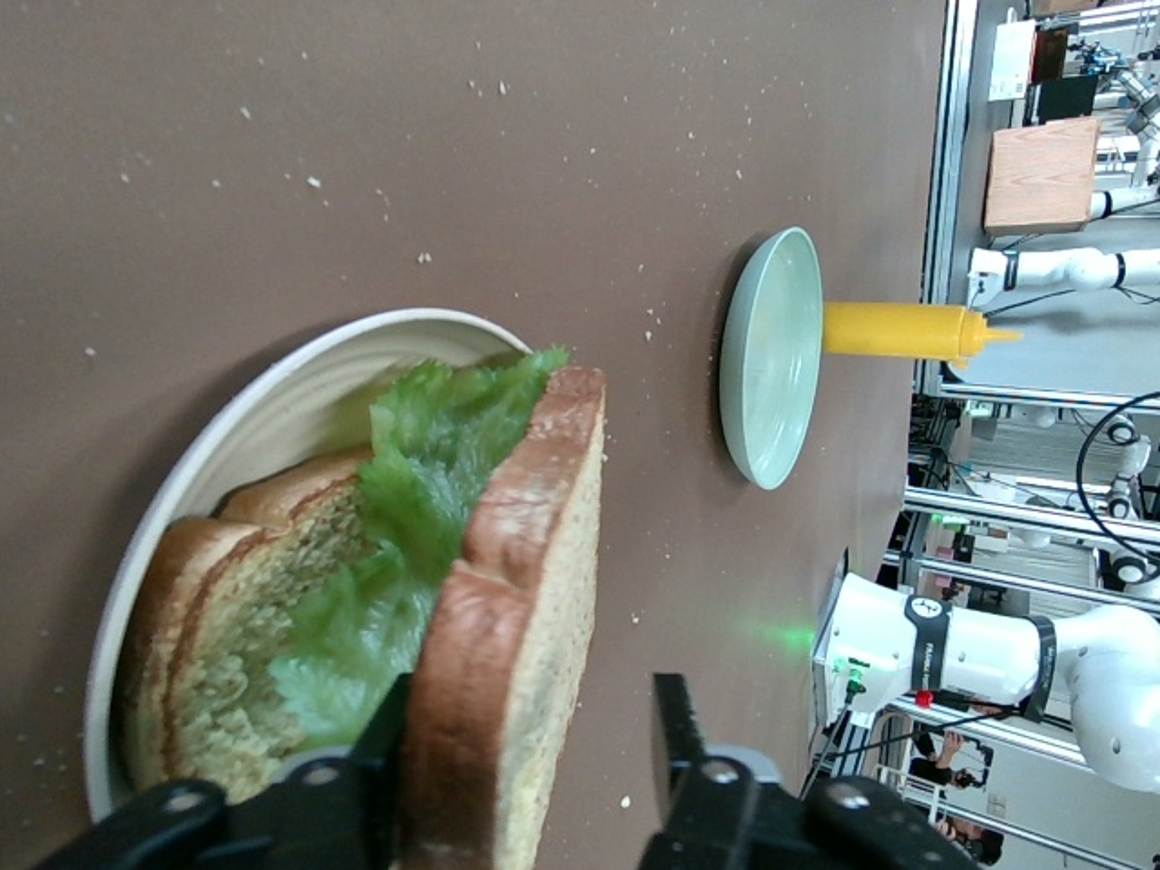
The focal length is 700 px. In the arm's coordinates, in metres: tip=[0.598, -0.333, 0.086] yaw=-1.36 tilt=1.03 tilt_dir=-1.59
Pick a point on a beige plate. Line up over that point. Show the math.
Beige plate: at (303, 408)
Going straight down, the gripper lands at: (354, 634)
Gap right in the picture ≈ 0.009 m, after correcting for the viewing angle (in raw pixels, the point is left of the landing spot)
Gap up in the picture ≈ 0.061 m
Picture right, in the arm's axes = (cos(yaw), sin(yaw)) = (cos(-1.36), sin(-1.36)) = (0.209, -0.978)
Picture up, in the arm's axes = (-sin(yaw), cos(yaw)) = (0.978, 0.209)
Move = gap right × picture right + gap up × picture up = 0.009 × (0.209, -0.978) + 0.061 × (0.978, 0.209) = (0.062, 0.004) m
New position = tip + move = (0.598, -0.333) + (0.062, 0.004) = (0.660, -0.329) m
Length of the move = √(0.062² + 0.004²) = 0.062 m
Already lined up (within 0.02 m)? 0.062 ≥ 0.02, so no
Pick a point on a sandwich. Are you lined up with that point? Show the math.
Sandwich: at (428, 551)
Going straight down, the gripper lands at: (354, 634)
Gap right in the picture ≈ 0.020 m
Gap up in the picture ≈ 0.020 m
Picture right, in the arm's axes = (cos(yaw), sin(yaw)) = (cos(-1.36), sin(-1.36)) = (0.209, -0.978)
Picture up, in the arm's axes = (-sin(yaw), cos(yaw)) = (0.978, 0.209)
Move = gap right × picture right + gap up × picture up = 0.020 × (0.209, -0.978) + 0.020 × (0.978, 0.209) = (0.024, -0.015) m
New position = tip + move = (0.598, -0.333) + (0.024, -0.015) = (0.622, -0.348) m
Length of the move = √(0.024² + (-0.015)²) = 0.028 m
Lined up (within 0.02 m)? 0.028 ≥ 0.02, so no
